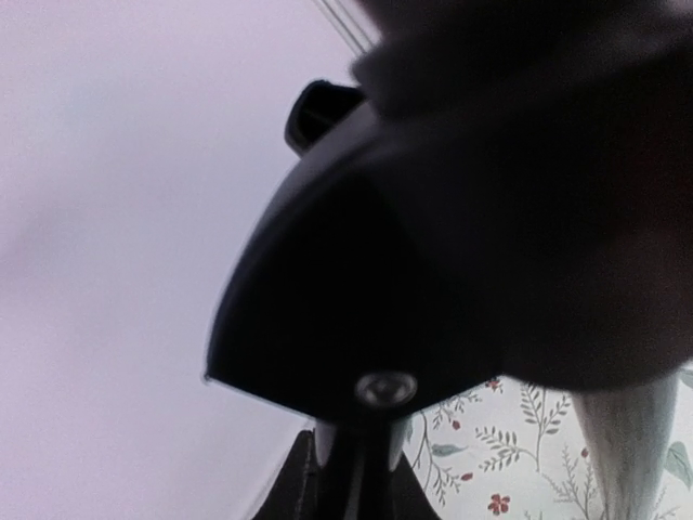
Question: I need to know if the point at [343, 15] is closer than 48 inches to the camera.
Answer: Yes

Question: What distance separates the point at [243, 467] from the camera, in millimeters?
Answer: Maybe 362 millimeters.

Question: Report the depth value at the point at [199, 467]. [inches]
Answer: The point at [199, 467] sits about 13.1 inches away.

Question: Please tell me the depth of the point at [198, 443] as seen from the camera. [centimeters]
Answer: 33.8 centimeters, roughly.

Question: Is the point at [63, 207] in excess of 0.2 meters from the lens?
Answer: Yes

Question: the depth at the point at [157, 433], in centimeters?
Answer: It's roughly 31.3 centimeters from the lens.

